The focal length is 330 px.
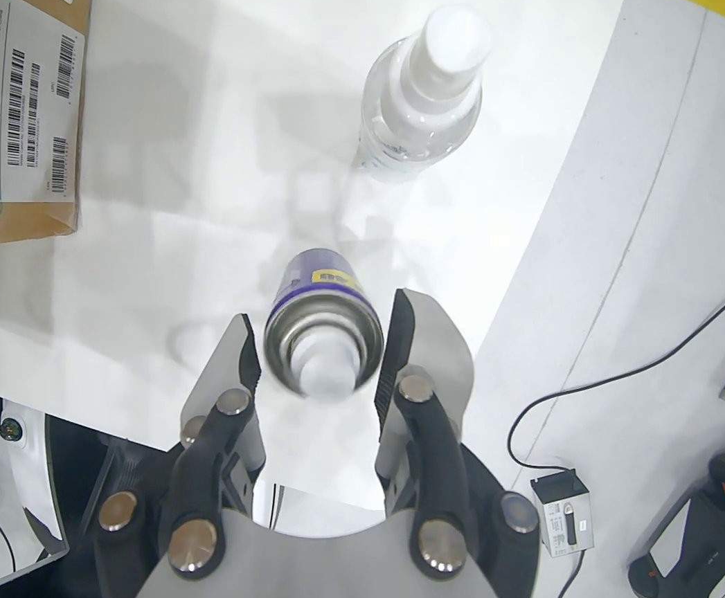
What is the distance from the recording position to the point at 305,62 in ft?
0.605

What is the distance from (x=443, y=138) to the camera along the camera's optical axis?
0.099m

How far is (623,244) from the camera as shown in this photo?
0.737 metres

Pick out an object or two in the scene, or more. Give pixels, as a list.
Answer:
- purple spray can (319, 288)
- clear spray bottle (422, 109)

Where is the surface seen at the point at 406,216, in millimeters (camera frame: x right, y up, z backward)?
(26, 50, -211)

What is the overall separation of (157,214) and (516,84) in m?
0.234

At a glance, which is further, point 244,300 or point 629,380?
point 629,380

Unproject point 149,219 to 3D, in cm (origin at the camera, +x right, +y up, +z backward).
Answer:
(-14.3, 5.2, -21.1)

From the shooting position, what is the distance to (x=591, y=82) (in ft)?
0.624

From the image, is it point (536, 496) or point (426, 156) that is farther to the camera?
point (536, 496)

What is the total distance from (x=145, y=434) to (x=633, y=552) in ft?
4.408

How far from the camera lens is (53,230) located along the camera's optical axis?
19.0cm

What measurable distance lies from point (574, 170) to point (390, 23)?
0.676 m

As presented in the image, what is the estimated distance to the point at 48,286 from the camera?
0.738 ft

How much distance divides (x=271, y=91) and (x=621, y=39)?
0.816m

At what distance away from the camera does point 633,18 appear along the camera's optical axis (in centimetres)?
62.5

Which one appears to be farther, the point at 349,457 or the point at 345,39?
the point at 349,457

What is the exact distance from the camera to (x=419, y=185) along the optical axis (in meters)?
0.206
